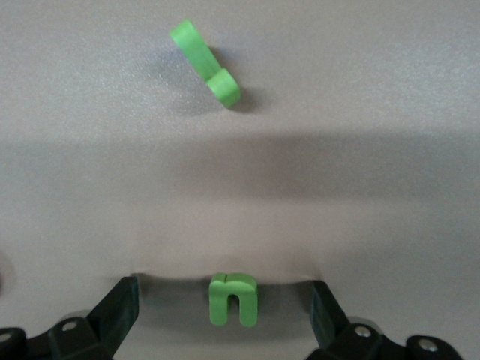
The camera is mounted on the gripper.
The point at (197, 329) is zero centimetres above the table.
